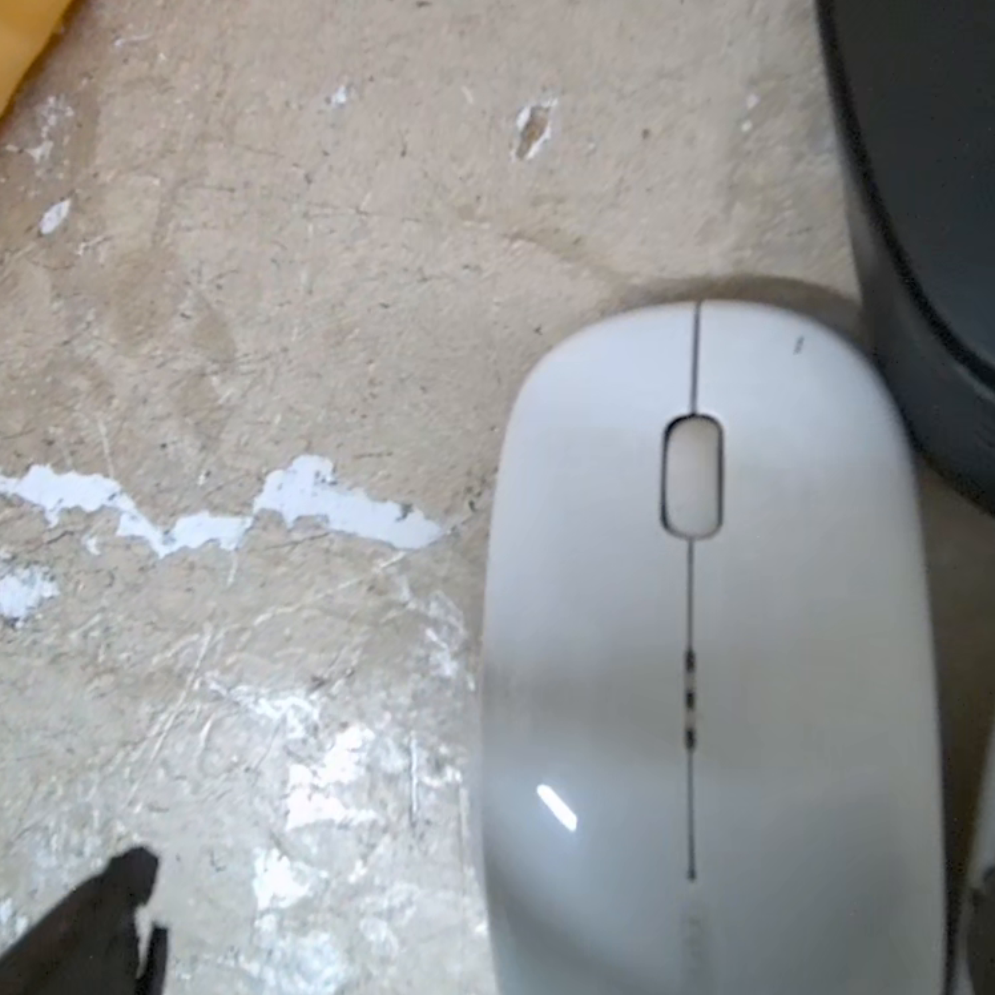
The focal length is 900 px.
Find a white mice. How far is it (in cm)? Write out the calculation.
Position in the image: (712, 828)
Edge pixels: (482, 752), (937, 732)
Apparent size = sqrt((937 - 482)^2 + (752 - 732)^2) = 455 px
True size: about 5.7 cm
Depth = focal length * true size / apparent size = 900 * 5.7 / 455 = 11.3 cm
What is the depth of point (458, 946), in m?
0.15
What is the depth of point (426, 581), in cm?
15.2
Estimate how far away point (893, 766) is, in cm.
11.0
